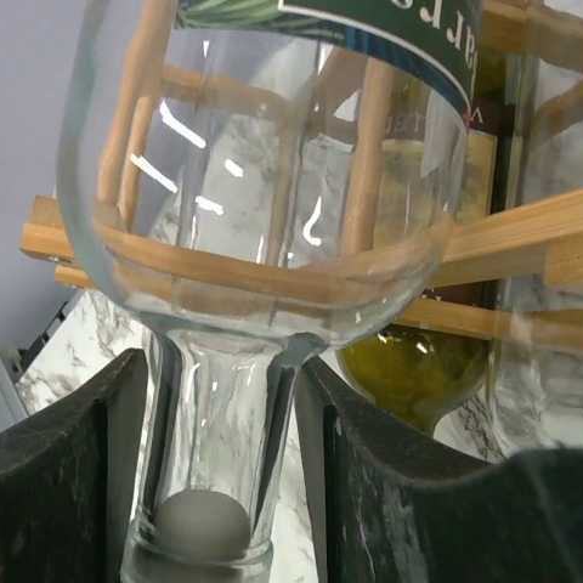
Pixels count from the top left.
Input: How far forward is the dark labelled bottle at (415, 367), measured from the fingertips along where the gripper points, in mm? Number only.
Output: 44
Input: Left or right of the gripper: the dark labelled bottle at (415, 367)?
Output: right
